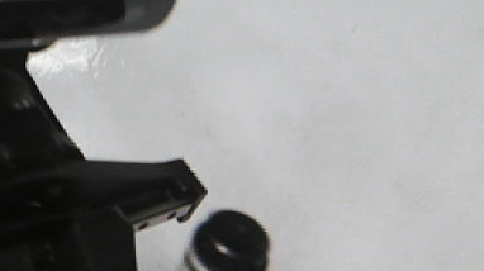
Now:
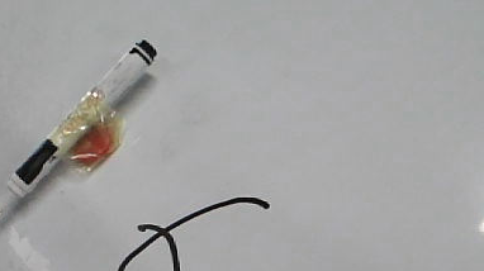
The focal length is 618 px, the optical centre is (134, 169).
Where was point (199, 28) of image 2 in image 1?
out of view
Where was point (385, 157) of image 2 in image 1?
out of view
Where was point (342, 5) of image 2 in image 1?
out of view
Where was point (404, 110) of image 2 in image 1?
out of view
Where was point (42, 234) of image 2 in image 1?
out of view
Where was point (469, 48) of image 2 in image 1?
out of view
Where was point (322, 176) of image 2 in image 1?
out of view
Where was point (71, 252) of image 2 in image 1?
out of view
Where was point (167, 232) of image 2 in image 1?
out of view
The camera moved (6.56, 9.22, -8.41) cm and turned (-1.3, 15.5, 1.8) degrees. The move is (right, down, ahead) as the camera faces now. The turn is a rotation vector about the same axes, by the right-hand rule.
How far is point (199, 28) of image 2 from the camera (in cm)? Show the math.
Same point in image 1: out of view, so can't triangulate
Depth by eye ≈ 38.7 cm
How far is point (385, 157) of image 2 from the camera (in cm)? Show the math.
Same point in image 1: out of view, so can't triangulate
Depth by eye ≈ 31.0 cm
